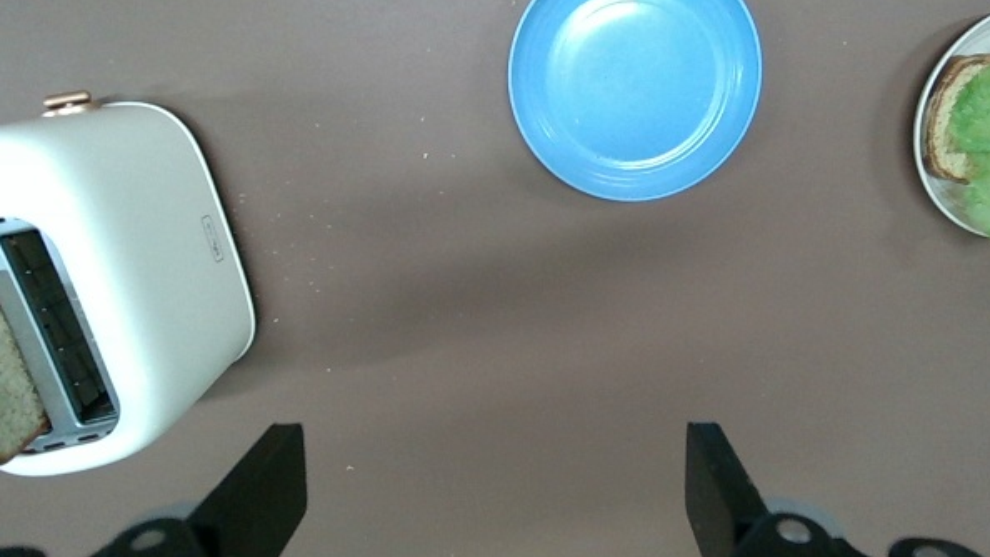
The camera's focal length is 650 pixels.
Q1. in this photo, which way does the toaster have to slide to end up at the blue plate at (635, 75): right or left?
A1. right

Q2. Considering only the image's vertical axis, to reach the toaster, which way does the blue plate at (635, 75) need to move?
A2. down

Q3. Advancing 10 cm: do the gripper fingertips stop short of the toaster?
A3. yes

